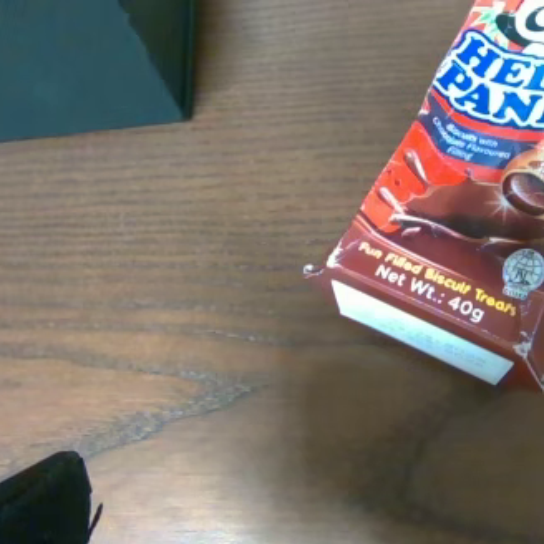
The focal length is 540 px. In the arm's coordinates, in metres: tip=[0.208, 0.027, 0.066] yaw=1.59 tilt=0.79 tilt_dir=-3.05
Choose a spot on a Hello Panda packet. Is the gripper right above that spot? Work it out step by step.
Hello Panda packet: pixel (438, 272)
Where the gripper would land: (362, 495)
Gap right in the picture: about 0.022 m
Gap up in the picture: about 0.055 m
Picture right, in the arm's axes = (cos(yaw), sin(yaw)) = (cos(1.59), sin(1.59)) = (-0.019, 1.000)
Picture up, in the arm's axes = (-sin(yaw), cos(yaw)) = (-1.000, -0.019)
Move = gap right * picture right + gap up * picture up = 0.022 * (-0.019, 1.000) + 0.055 * (-1.000, -0.019) = (-0.055, 0.021) m
Goal = tip + move = (0.208, 0.027) + (-0.055, 0.021) = (0.153, 0.048) m
Distance to move = sqrt((-0.055)^2 + 0.021^2) = 0.059 m
Lined up (within 0.02 m)? 0.059 >= 0.02, so no
